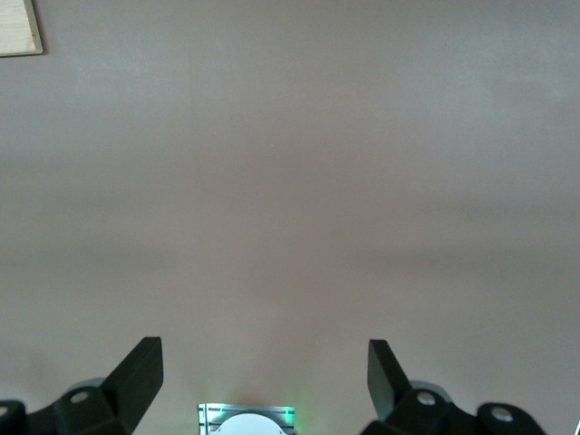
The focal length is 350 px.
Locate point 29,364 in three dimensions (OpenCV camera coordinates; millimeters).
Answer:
(-522, 290, 690)

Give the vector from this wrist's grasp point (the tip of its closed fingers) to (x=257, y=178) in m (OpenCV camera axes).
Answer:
(-0.046, -0.125, 0.413)

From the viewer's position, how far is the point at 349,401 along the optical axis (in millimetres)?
699

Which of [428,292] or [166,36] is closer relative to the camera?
[166,36]

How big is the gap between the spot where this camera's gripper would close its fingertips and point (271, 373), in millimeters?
575

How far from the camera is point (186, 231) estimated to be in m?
0.606

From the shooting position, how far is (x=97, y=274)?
0.632 metres

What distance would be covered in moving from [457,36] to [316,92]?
0.721ft

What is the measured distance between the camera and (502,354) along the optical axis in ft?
2.165

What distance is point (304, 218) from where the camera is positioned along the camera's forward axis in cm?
59.4

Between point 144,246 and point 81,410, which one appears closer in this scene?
point 81,410

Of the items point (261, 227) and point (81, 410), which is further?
point (261, 227)

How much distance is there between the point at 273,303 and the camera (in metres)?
0.640

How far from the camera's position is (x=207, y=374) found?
2.256 feet

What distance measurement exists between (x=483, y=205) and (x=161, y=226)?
0.545m

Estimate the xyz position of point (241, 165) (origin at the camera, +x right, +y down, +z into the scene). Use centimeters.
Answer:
(-8.3, -8.7, 57.1)

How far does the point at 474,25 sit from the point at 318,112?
0.256 m

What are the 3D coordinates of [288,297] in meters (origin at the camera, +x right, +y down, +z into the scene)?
(-0.007, 0.143, 0.636)

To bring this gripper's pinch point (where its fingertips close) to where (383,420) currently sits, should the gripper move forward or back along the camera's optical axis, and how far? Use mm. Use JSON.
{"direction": "back", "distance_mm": 72}

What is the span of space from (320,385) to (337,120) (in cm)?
50.4

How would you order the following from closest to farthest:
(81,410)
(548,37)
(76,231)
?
1. (81,410)
2. (548,37)
3. (76,231)

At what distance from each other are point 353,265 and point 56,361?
2.007ft

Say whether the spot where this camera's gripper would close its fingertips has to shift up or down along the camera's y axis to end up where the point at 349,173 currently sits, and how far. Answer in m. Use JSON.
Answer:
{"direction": "up", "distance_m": 0.133}

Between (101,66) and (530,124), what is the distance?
67.0 cm

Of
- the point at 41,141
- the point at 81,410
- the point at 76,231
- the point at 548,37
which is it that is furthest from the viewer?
the point at 76,231

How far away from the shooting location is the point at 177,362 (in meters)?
0.681

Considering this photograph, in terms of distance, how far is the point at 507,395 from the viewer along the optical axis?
686mm
